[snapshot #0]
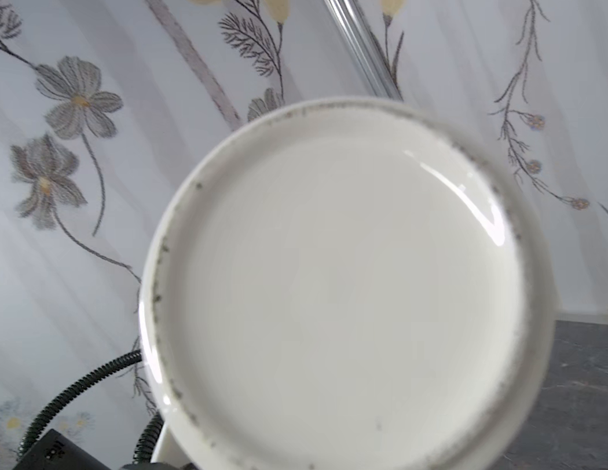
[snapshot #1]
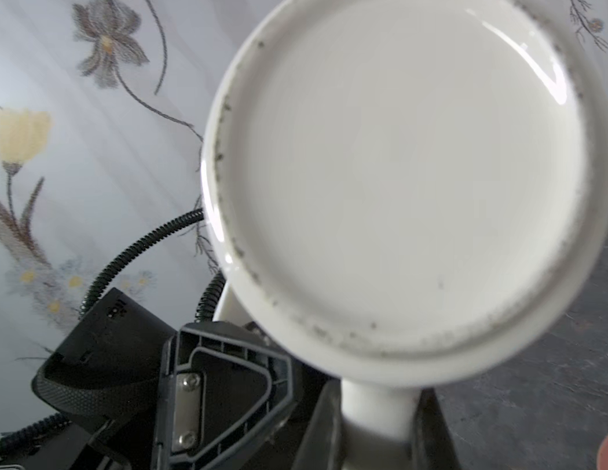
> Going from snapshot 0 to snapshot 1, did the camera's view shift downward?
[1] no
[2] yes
[2]
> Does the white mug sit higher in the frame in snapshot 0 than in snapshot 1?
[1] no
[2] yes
[1]
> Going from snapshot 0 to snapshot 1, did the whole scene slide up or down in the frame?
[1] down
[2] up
[2]
